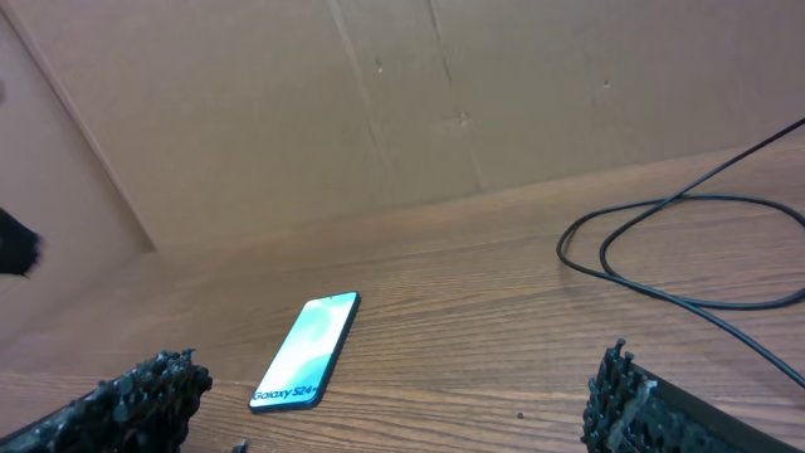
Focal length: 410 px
> How far is the phone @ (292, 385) from where the picture was taken? Roughly is fine.
Approx. 38 cm.
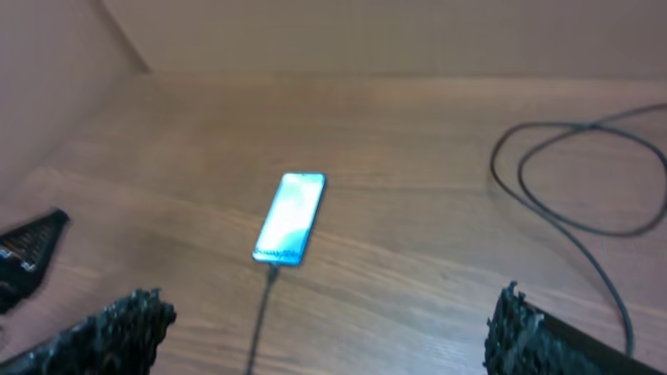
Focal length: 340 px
> How far is the phone from where the picture was taken? Roughly is fine.
Approx. 51 cm.
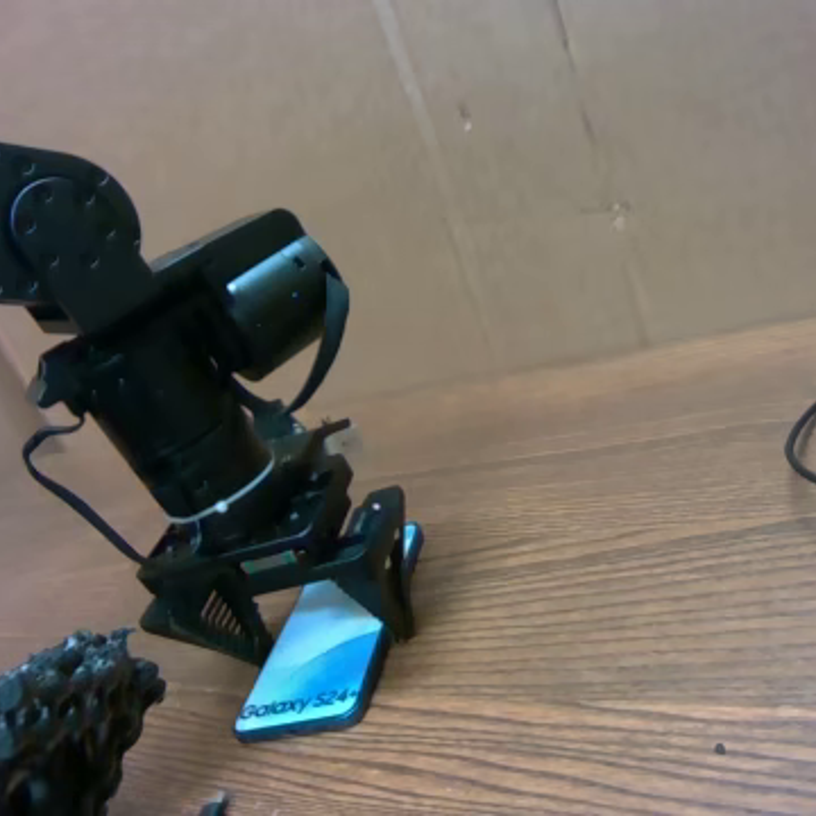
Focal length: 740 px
> How far is the phone from where the picture was taken? Roughly is fine.
Approx. 38 cm.
